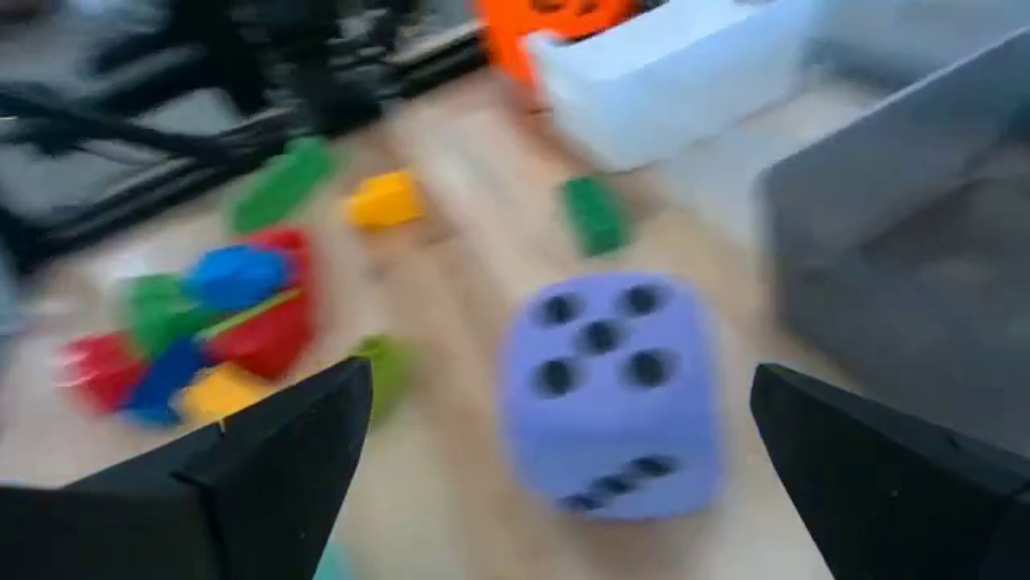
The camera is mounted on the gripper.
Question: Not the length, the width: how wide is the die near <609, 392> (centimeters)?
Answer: Probably around 7.7 centimeters.

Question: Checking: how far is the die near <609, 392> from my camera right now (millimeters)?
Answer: The camera is 185 millimeters from the die near <609, 392>.

